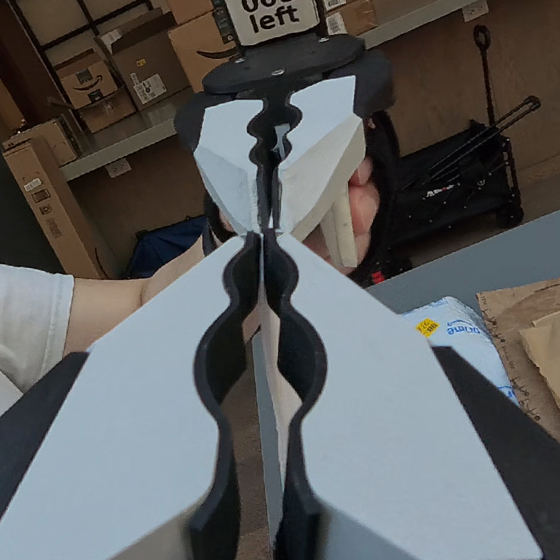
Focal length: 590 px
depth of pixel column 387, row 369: 9.1cm
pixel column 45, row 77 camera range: 460.4cm
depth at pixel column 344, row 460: 7.7cm
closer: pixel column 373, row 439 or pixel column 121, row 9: pixel column 373, row 439
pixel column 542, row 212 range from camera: 280.3cm
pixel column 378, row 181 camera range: 26.8cm
